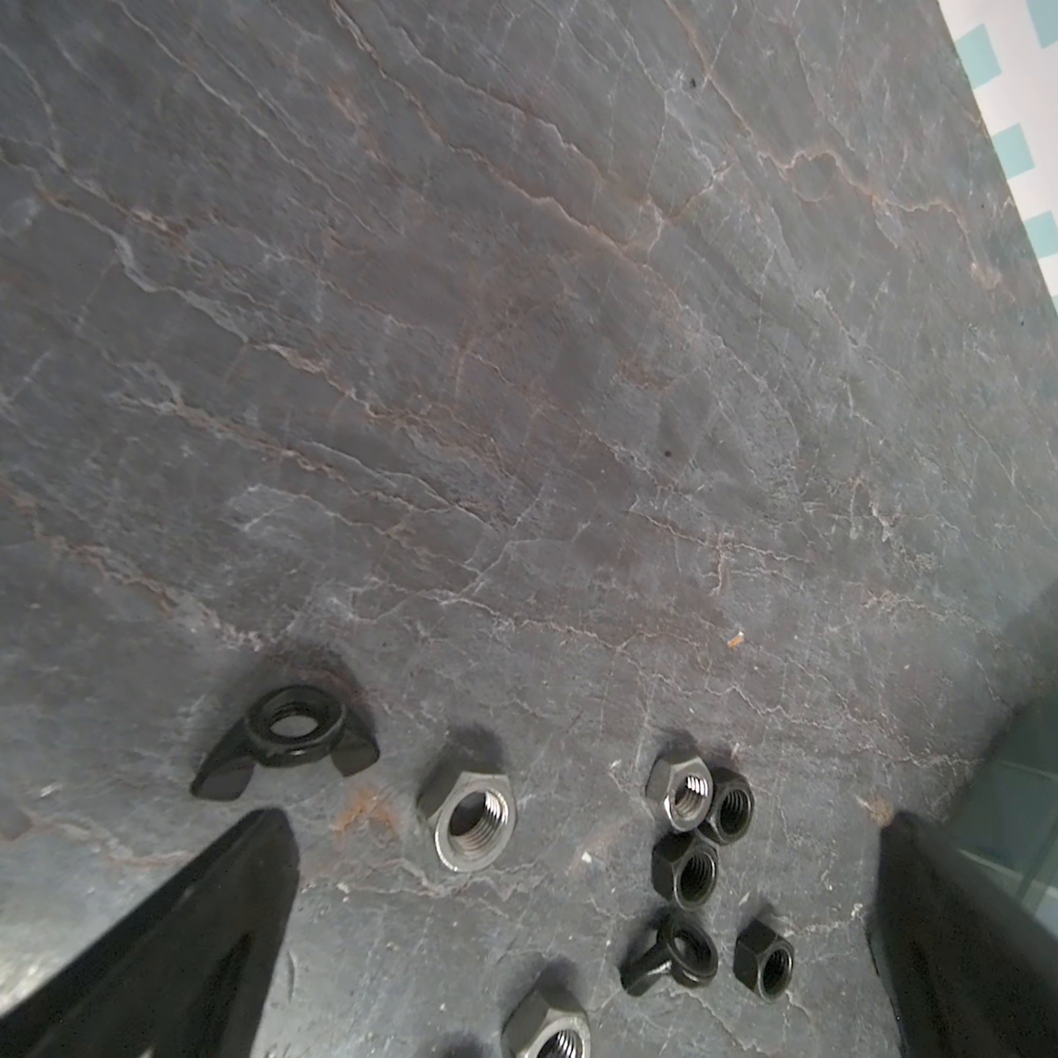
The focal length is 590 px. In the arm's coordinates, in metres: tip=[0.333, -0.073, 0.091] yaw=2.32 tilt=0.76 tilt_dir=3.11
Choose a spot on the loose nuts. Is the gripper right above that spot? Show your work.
Loose nuts: at (464, 819)
Spot straight below the gripper: (416, 723)
Gap right in the picture ≈ 0.014 m
Gap up in the picture ≈ -0.026 m
Picture right, in the arm's axes = (cos(yaw), sin(yaw)) = (cos(2.32), sin(2.32)) = (-0.681, 0.732)
Picture up, in the arm's axes = (-sin(yaw), cos(yaw)) = (-0.732, -0.681)
Move = gap right * picture right + gap up * picture up = 0.014 * (-0.681, 0.732) + (-0.026) * (-0.732, -0.681) = (0.009, 0.028) m
New position = tip + move = (0.333, -0.073) + (0.009, 0.028) = (0.342, -0.045) m
Distance to move = sqrt(0.009^2 + 0.028^2) = 0.029 m
Lined up (within 0.02 m)? 0.029 >= 0.02, so no
